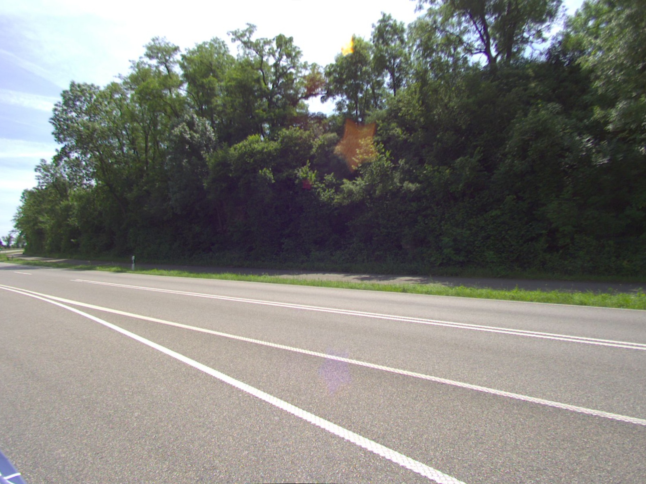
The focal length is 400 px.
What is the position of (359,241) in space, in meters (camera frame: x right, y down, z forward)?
(2.12, -0.02, 23.62)

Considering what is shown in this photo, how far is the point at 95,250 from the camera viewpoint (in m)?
49.4

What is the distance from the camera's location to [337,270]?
75.4 feet

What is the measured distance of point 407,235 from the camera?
21211 millimetres

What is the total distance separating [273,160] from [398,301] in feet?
73.8

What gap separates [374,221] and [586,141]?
33.5ft

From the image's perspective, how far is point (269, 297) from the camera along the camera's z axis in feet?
38.9

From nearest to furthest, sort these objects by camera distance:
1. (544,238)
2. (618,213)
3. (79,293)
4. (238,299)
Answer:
(238,299)
(79,293)
(544,238)
(618,213)

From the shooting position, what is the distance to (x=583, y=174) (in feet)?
54.8

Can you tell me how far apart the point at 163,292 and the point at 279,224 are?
1451 centimetres

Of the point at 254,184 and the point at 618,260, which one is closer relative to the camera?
the point at 618,260

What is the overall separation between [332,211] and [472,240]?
875 centimetres

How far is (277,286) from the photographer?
14.8 m

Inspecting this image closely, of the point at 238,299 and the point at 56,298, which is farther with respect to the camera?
the point at 56,298

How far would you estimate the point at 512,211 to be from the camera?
731 inches

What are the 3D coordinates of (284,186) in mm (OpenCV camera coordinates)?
(-2590, -3609, 26729)

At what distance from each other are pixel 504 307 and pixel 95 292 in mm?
12831

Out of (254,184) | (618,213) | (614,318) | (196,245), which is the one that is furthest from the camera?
(196,245)

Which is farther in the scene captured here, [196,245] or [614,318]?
[196,245]

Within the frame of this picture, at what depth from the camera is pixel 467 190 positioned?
2025cm

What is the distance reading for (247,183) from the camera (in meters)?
26.5

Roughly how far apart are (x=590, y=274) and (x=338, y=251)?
12.7 m

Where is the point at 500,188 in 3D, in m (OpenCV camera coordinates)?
(8.15, -2.42, 19.17)
